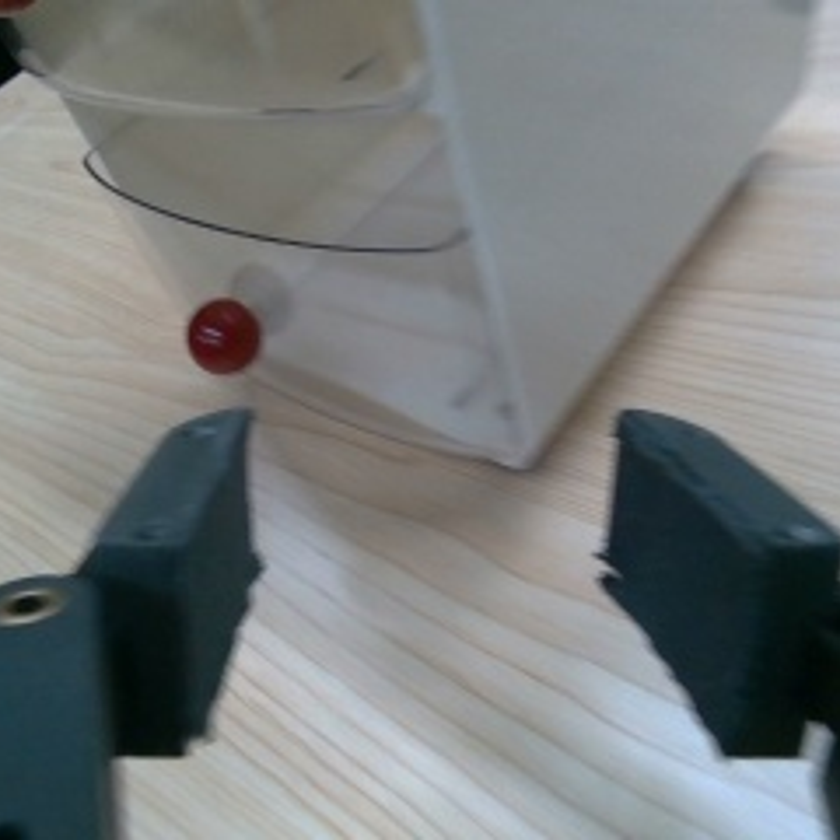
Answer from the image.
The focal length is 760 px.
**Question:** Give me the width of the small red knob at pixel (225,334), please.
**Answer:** Looks like 0.017 metres.

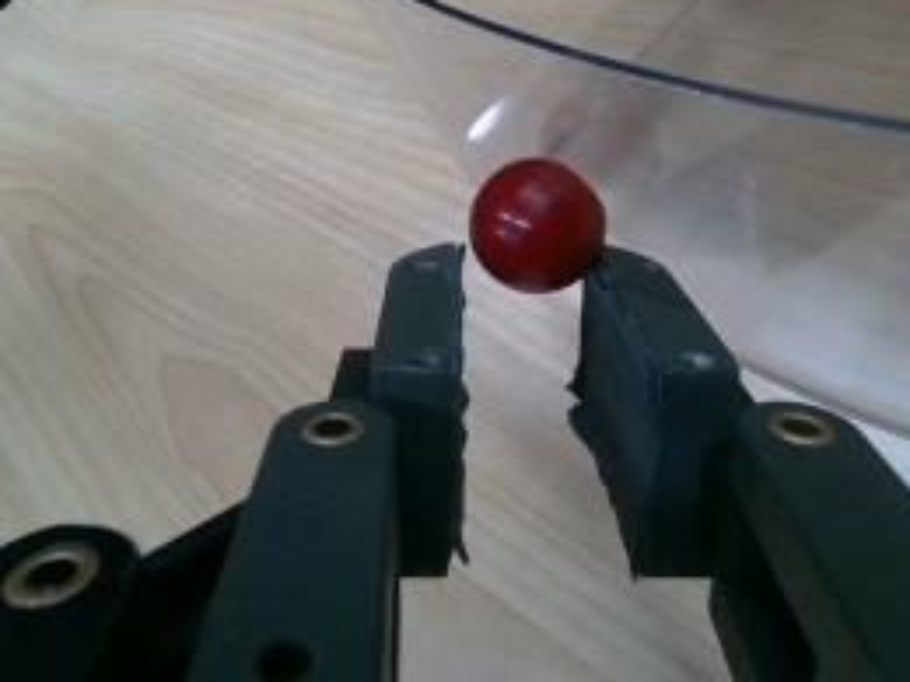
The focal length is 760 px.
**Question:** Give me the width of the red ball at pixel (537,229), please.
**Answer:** Looks like 0.017 metres.

